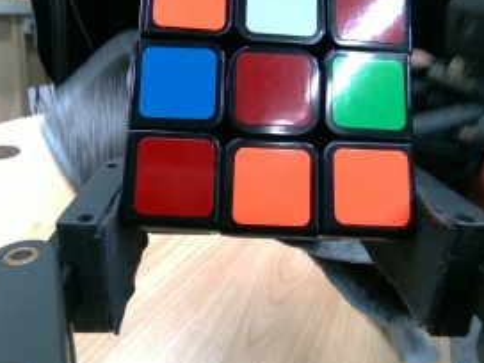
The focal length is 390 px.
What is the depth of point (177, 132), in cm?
8.3
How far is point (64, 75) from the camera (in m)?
1.544
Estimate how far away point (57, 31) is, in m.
1.459
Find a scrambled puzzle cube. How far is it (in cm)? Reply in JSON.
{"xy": [269, 153], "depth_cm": 8.3}
